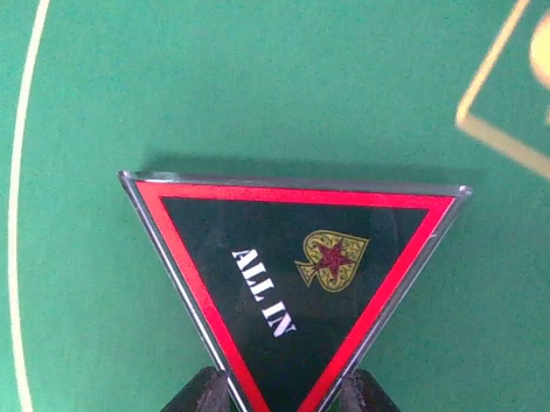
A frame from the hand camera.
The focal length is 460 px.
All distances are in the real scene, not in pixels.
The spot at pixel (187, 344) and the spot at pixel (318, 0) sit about eight centimetres from each other.
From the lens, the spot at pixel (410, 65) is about ten centimetres away.
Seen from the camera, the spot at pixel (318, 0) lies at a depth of ten centimetres.
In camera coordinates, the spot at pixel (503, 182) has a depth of ten centimetres.
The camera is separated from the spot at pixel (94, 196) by ten centimetres.
